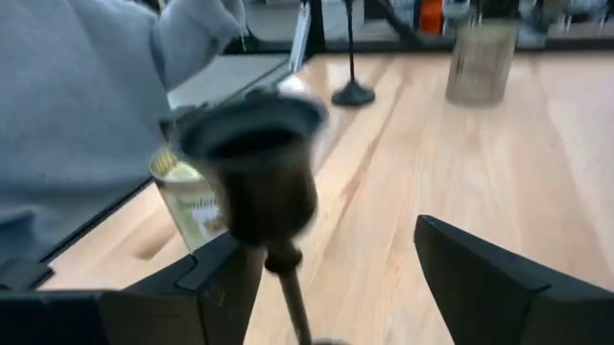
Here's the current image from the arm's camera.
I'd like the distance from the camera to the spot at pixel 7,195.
31.9 cm.

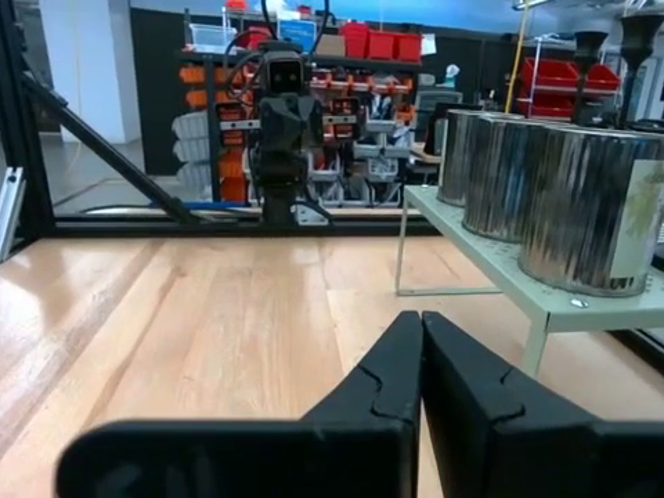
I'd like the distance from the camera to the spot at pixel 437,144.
233.2 cm.

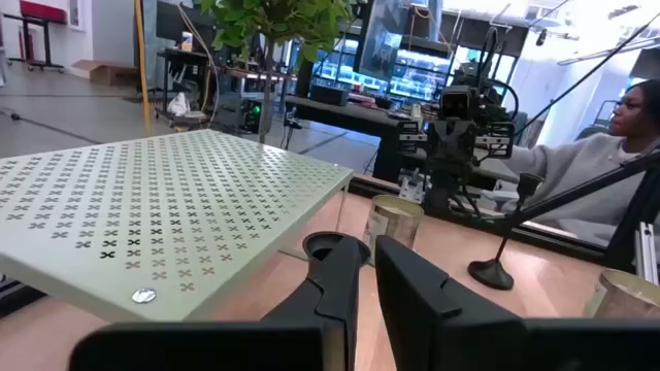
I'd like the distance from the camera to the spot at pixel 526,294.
49.1 cm.

